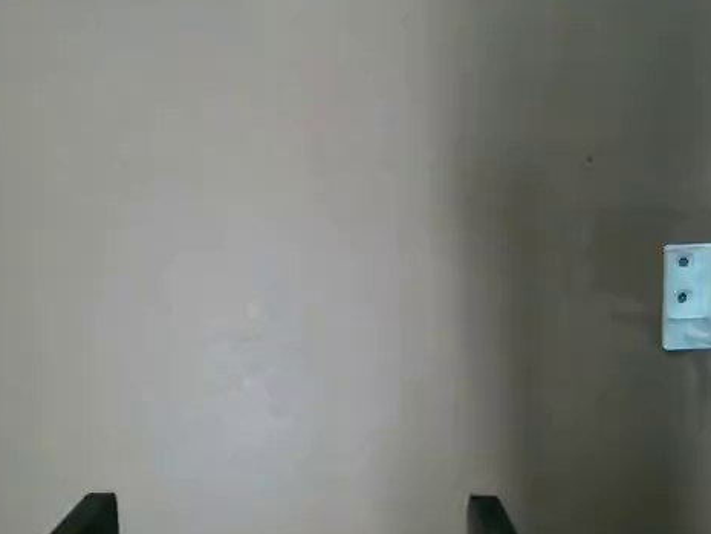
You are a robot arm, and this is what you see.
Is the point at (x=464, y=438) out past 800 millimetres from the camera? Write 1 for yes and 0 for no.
0
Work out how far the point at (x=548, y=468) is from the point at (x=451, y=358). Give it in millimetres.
151 millimetres
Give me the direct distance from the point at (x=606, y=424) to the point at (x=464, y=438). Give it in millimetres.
141 millimetres
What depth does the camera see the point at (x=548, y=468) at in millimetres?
594 millimetres
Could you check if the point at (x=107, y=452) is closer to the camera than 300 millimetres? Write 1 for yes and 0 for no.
0
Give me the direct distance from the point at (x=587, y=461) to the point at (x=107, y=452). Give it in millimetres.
499 millimetres
